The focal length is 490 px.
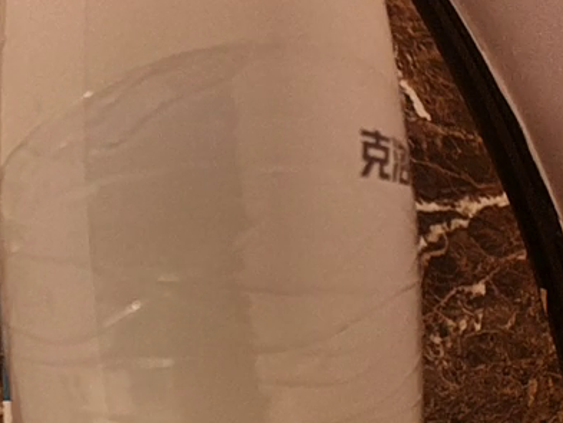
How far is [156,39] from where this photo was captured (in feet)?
0.168

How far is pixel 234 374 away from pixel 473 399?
0.182 m

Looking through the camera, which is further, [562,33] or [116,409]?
[562,33]

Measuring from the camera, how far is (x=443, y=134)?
244 mm

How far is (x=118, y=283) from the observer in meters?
0.050

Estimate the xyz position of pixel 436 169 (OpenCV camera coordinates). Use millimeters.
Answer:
(76, -21, 235)

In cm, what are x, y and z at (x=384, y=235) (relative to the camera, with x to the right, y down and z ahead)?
(1.3, 0.3, 6.1)

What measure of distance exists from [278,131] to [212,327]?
2.2 cm

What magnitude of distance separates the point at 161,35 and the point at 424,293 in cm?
18.5

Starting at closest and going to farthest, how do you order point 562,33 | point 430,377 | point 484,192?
point 430,377 → point 484,192 → point 562,33

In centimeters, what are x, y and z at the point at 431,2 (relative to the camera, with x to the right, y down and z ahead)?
(10.4, -14.4, 30.7)

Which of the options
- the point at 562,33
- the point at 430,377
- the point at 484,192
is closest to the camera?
the point at 430,377

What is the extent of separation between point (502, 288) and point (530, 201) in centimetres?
6.8

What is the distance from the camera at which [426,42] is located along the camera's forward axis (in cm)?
26.8

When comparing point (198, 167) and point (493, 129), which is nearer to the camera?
point (198, 167)

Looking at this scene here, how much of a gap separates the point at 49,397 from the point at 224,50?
0.152ft

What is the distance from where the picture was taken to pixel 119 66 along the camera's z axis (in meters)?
0.052

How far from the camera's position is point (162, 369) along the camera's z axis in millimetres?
49

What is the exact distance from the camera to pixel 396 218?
0.063m

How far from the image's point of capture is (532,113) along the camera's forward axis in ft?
0.995

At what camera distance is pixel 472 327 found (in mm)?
207

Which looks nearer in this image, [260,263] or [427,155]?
[260,263]

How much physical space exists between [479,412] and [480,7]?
0.932 feet
